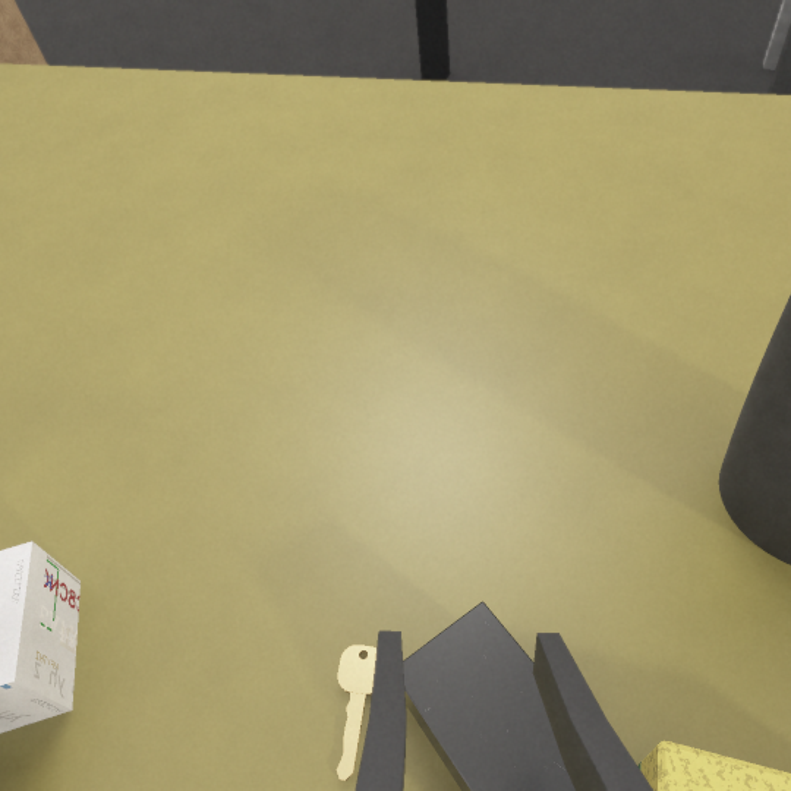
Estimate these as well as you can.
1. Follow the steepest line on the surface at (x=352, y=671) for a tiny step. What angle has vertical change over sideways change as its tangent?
~0 degrees
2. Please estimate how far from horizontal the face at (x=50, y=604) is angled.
~90 degrees
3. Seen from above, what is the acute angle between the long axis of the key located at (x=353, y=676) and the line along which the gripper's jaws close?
~81 degrees
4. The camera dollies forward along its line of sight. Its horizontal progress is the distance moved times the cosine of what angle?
~49 degrees
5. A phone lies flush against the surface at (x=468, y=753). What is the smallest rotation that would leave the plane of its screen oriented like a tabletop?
~0 degrees
